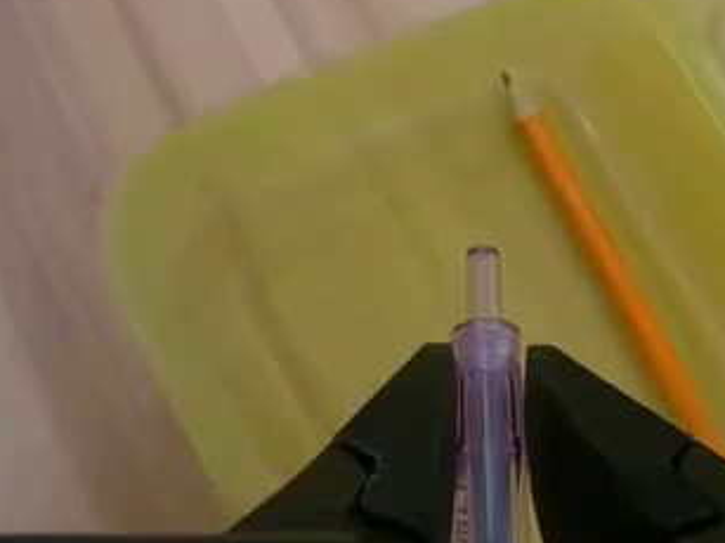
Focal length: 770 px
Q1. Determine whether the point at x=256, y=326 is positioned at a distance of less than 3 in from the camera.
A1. no

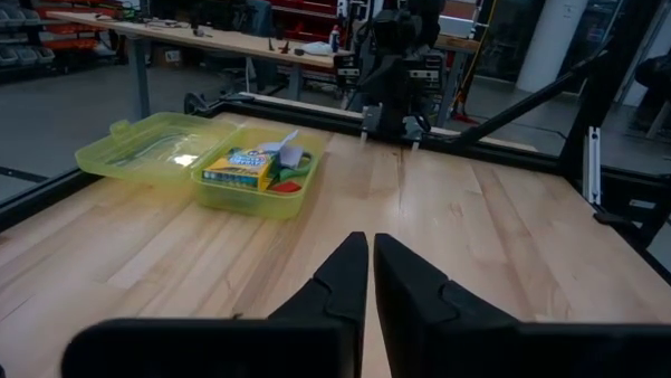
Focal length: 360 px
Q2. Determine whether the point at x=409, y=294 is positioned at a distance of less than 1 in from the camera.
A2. no

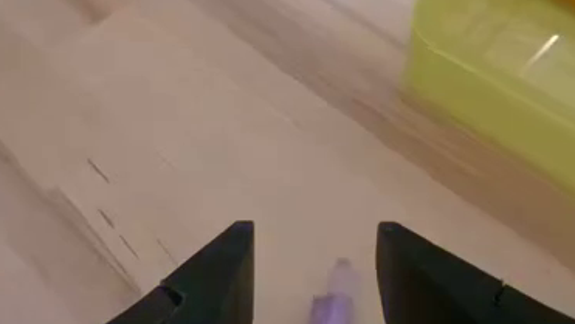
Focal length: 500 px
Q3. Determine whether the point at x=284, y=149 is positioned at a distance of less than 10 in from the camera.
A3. yes

